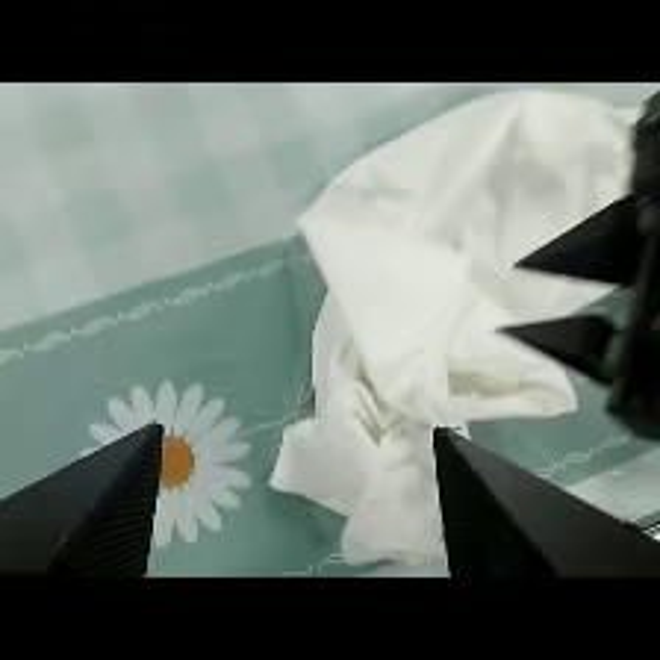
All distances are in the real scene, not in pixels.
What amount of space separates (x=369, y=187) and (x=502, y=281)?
12.9 cm

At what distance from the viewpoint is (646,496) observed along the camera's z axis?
0.557m

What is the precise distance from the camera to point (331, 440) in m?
0.482

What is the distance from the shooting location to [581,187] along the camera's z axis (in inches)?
22.98

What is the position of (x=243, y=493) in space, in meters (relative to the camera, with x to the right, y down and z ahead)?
(-0.046, 0.109, 0.509)

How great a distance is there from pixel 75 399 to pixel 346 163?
27.2 centimetres

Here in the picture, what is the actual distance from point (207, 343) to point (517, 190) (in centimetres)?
28.0

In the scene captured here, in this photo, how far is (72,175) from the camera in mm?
521

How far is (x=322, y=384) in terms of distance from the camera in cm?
51.4

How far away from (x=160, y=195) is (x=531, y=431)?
1.102 feet

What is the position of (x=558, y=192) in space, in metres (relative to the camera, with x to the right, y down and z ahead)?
(0.205, -0.121, 0.578)

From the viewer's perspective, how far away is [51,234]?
0.512m

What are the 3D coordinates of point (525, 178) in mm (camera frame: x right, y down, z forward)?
(179, -134, 579)

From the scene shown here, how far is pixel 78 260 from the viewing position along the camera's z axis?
0.513 m

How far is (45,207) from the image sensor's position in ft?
1.687

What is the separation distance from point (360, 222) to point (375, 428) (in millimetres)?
156

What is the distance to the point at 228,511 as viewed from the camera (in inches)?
19.92

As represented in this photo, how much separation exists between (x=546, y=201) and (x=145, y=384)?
350mm
